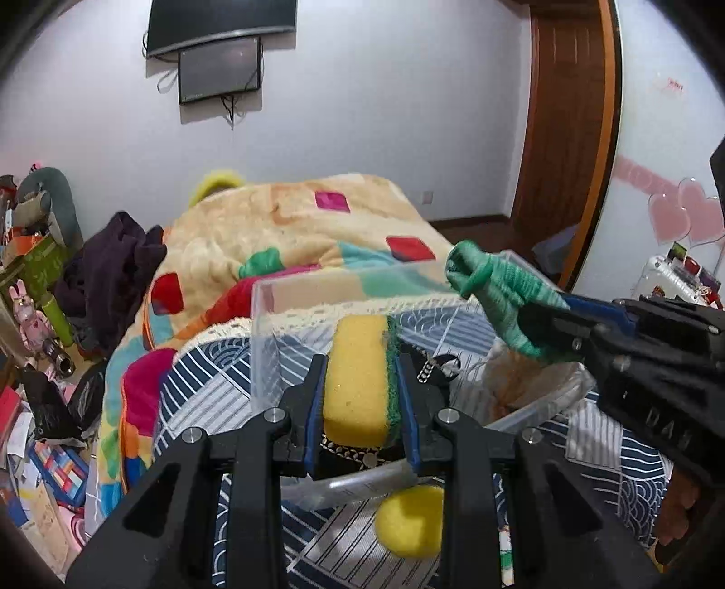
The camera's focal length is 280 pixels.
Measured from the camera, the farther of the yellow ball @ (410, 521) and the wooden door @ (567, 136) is the wooden door.
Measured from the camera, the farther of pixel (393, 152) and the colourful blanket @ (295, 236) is pixel (393, 152).
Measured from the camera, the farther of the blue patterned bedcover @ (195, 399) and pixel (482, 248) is pixel (482, 248).
